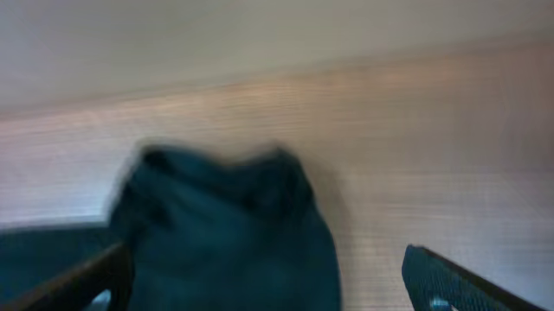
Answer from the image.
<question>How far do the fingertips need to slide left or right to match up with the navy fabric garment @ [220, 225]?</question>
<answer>left by 40 millimetres</answer>
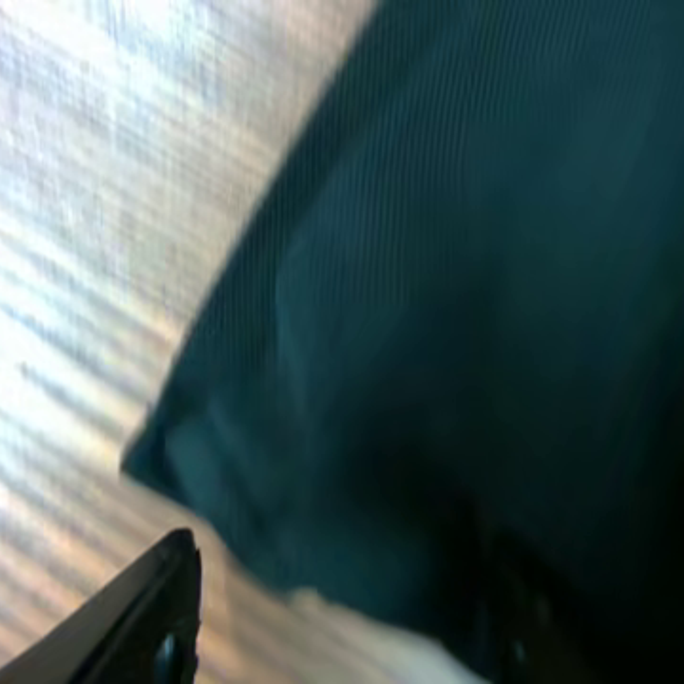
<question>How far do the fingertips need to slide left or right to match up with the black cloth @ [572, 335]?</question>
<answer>right by 38 millimetres</answer>
